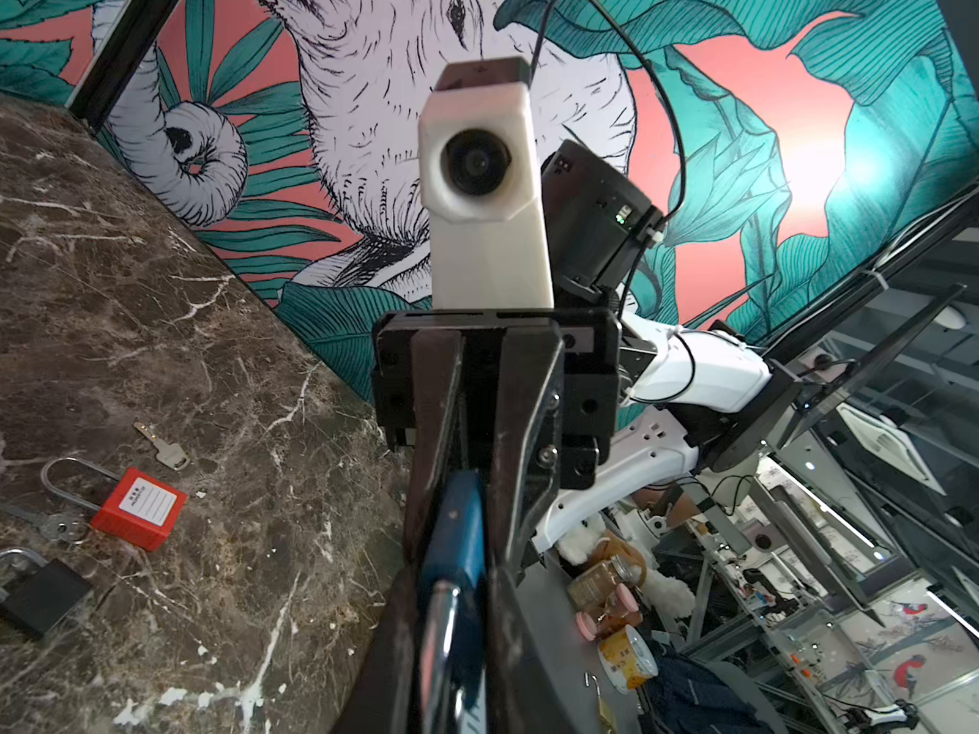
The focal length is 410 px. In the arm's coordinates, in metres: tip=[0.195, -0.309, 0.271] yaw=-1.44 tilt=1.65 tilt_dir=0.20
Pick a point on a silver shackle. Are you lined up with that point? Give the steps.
Silver shackle: pixel (442, 640)
Going straight down, the gripper lands at: (446, 592)
Gap right in the picture: about -0.010 m
Gap up in the picture: about -0.021 m
Picture right, in the arm's axes = (cos(yaw), sin(yaw)) = (cos(-1.44), sin(-1.44)) = (0.130, -0.991)
Picture up, in the arm's axes = (-sin(yaw), cos(yaw)) = (0.991, 0.130)
Move = gap right * picture right + gap up * picture up = -0.010 * (0.130, -0.991) + (-0.021) * (0.991, 0.130) = (-0.022, 0.007) m
New position = tip + move = (0.195, -0.309) + (-0.022, 0.007) = (0.173, -0.302) m
Distance to move = sqrt((-0.022)^2 + 0.007^2) = 0.023 m
Lined up (within 0.02 m)? 0.023 >= 0.02, so no
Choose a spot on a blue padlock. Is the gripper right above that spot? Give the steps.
Blue padlock: pixel (464, 521)
Going straight down, the gripper lands at: (446, 592)
Gap right in the picture: about -0.006 m (as if seen from straight overhead; perspective puts the point's pixel right of the landing spot)
Gap up in the picture: about 0.006 m
Picture right, in the arm's axes = (cos(yaw), sin(yaw)) = (cos(-1.44), sin(-1.44)) = (0.130, -0.991)
Picture up, in the arm's axes = (-sin(yaw), cos(yaw)) = (0.991, 0.130)
Move = gap right * picture right + gap up * picture up = -0.006 * (0.130, -0.991) + 0.006 * (0.991, 0.130) = (0.005, 0.007) m
New position = tip + move = (0.195, -0.309) + (0.005, 0.007) = (0.200, -0.302) m
Distance to move = sqrt(0.005^2 + 0.007^2) = 0.009 m
Lined up (within 0.02 m)? 0.009 < 0.02, so yes
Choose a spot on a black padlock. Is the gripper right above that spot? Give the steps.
Black padlock: pixel (35, 594)
Going straight down, the gripper lands at: (446, 592)
Gap right in the picture: about -0.086 m
Gap up in the picture: about 0.106 m
Picture right, in the arm's axes = (cos(yaw), sin(yaw)) = (cos(-1.44), sin(-1.44)) = (0.130, -0.991)
Picture up, in the arm's axes = (-sin(yaw), cos(yaw)) = (0.991, 0.130)
Move = gap right * picture right + gap up * picture up = -0.086 * (0.130, -0.991) + 0.106 * (0.991, 0.130) = (0.094, 0.099) m
New position = tip + move = (0.195, -0.309) + (0.094, 0.099) = (0.289, -0.210) m
Distance to move = sqrt(0.094^2 + 0.099^2) = 0.137 m
Lined up (within 0.02 m)? 0.137 >= 0.02, so no
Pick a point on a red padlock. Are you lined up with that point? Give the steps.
Red padlock: pixel (139, 509)
Going straight down, the gripper lands at: (446, 592)
Gap right in the picture: about -0.076 m
Gap up in the picture: about 0.171 m
Picture right, in the arm's axes = (cos(yaw), sin(yaw)) = (cos(-1.44), sin(-1.44)) = (0.130, -0.991)
Picture up, in the arm's axes = (-sin(yaw), cos(yaw)) = (0.991, 0.130)
Move = gap right * picture right + gap up * picture up = -0.076 * (0.130, -0.991) + 0.171 * (0.991, 0.130) = (0.160, 0.098) m
New position = tip + move = (0.195, -0.309) + (0.160, 0.098) = (0.355, -0.211) m
Distance to move = sqrt(0.160^2 + 0.098^2) = 0.188 m
Lined up (within 0.02 m)? 0.188 >= 0.02, so no
